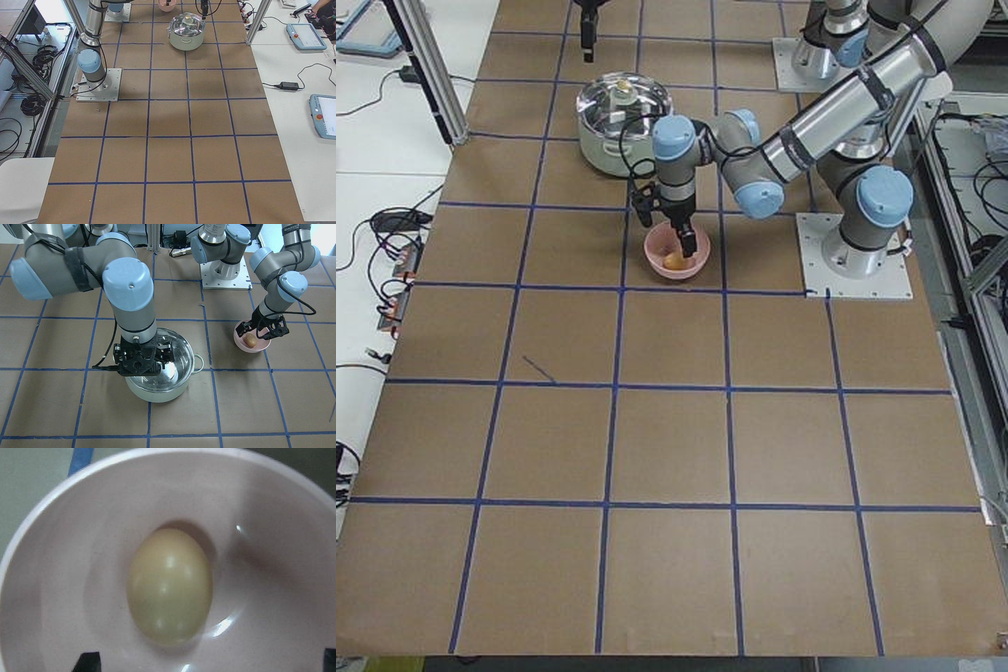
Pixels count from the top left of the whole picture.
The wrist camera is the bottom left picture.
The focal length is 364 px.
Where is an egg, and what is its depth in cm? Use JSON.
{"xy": [169, 587], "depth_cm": 16.8}
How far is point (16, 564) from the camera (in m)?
0.134
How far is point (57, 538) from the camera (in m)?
0.148
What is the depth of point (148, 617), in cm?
17.0
